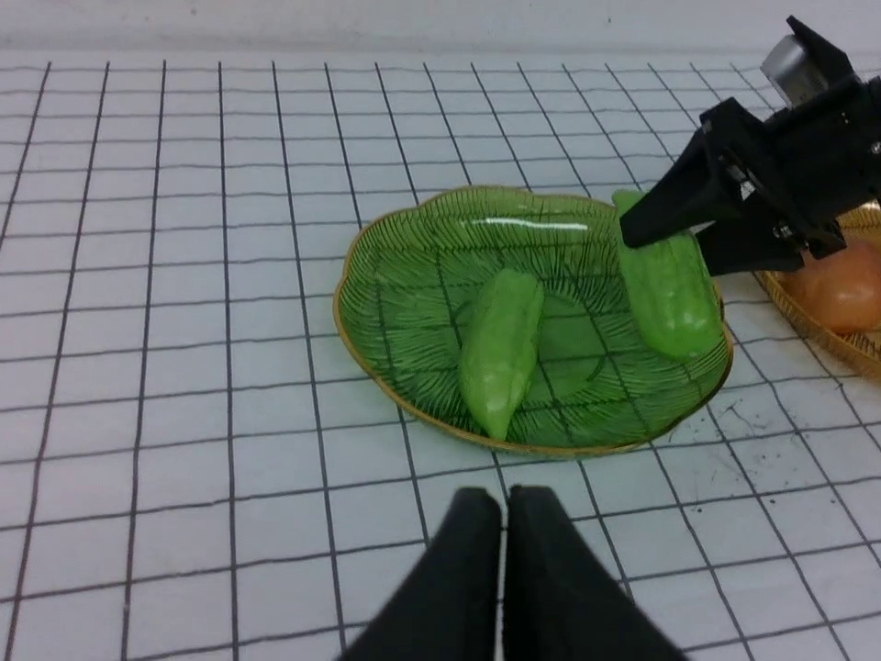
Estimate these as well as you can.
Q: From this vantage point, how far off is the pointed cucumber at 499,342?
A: Maybe 471 millimetres.
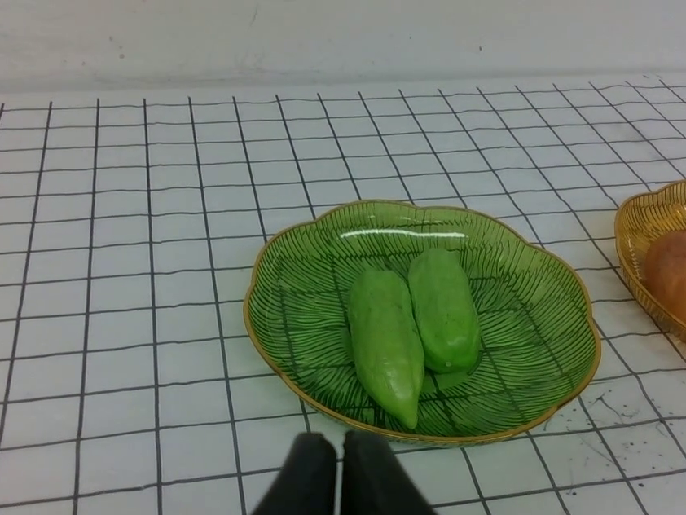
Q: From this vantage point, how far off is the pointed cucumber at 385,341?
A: Maybe 476 millimetres.
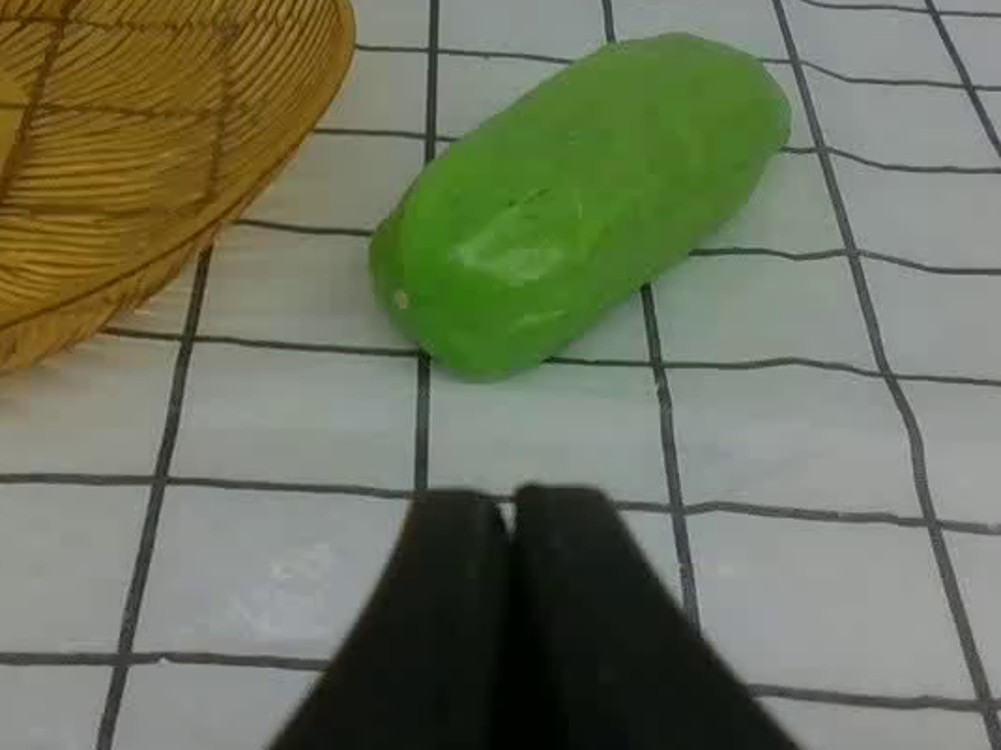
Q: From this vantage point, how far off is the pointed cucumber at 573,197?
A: Maybe 322 millimetres.
